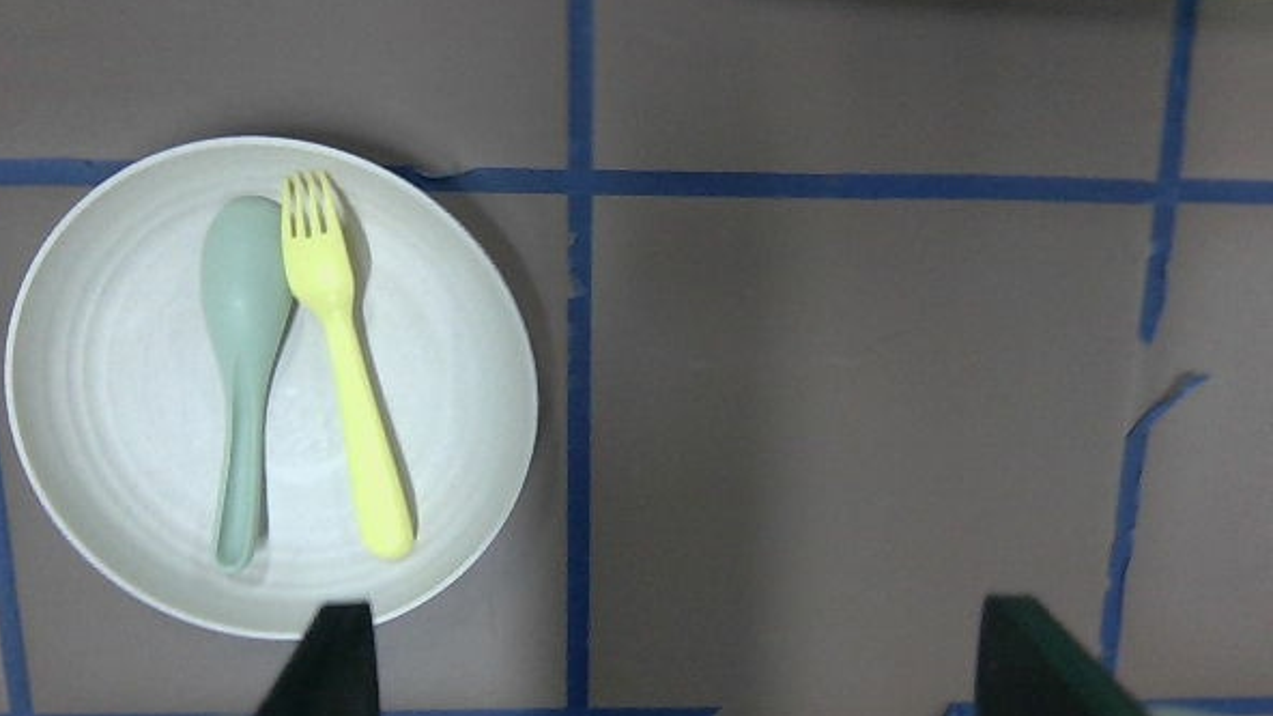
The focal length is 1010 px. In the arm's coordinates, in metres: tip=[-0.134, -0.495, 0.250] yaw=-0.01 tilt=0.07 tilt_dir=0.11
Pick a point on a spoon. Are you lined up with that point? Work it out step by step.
Spoon: at (248, 304)
Where the gripper would land: (598, 352)
Gap right in the image ≈ -0.134 m
Gap up in the image ≈ 0.026 m
Image right, in the arm's axes = (cos(yaw), sin(yaw)) = (cos(-0.01), sin(-0.01)) = (1.000, -0.010)
Image up, in the arm's axes = (-sin(yaw), cos(yaw)) = (0.010, 1.000)
Move = gap right * image right + gap up * image up = -0.134 * (1.000, -0.010) + 0.026 * (0.010, 1.000) = (-0.134, 0.027) m
New position = tip + move = (-0.134, -0.495) + (-0.134, 0.027) = (-0.268, -0.468) m
Length of the move = sqrt((-0.134)^2 + 0.027^2) = 0.137 m
Lined up (within 0.02 m)? 0.137 >= 0.02, so no
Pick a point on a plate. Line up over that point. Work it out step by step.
Plate: at (115, 385)
Where the gripper would land: (598, 352)
Gap right in the image ≈ -0.194 m
Gap up in the image ≈ -0.008 m
Image right, in the arm's axes = (cos(yaw), sin(yaw)) = (cos(-0.01), sin(-0.01)) = (1.000, -0.010)
Image up, in the arm's axes = (-sin(yaw), cos(yaw)) = (0.010, 1.000)
Move = gap right * image right + gap up * image up = -0.194 * (1.000, -0.010) + (-0.008) * (0.010, 1.000) = (-0.194, -0.006) m
New position = tip + move = (-0.134, -0.495) + (-0.194, -0.006) = (-0.328, -0.501) m
Length of the move = sqrt((-0.194)^2 + (-0.006)^2) = 0.194 m
Lined up before moving (within 0.02 m)? 0.194 >= 0.02, so no
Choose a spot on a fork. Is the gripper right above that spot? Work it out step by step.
Fork: at (319, 271)
Where the gripper would land: (598, 352)
Gap right in the image ≈ -0.105 m
Gap up in the image ≈ 0.038 m
Image right, in the arm's axes = (cos(yaw), sin(yaw)) = (cos(-0.01), sin(-0.01)) = (1.000, -0.010)
Image up, in the arm's axes = (-sin(yaw), cos(yaw)) = (0.010, 1.000)
Move = gap right * image right + gap up * image up = -0.105 * (1.000, -0.010) + 0.038 * (0.010, 1.000) = (-0.105, 0.039) m
New position = tip + move = (-0.134, -0.495) + (-0.105, 0.039) = (-0.239, -0.456) m
Length of the move = sqrt((-0.105)^2 + 0.039^2) = 0.112 m
Lined up (within 0.02 m)? 0.112 >= 0.02, so no
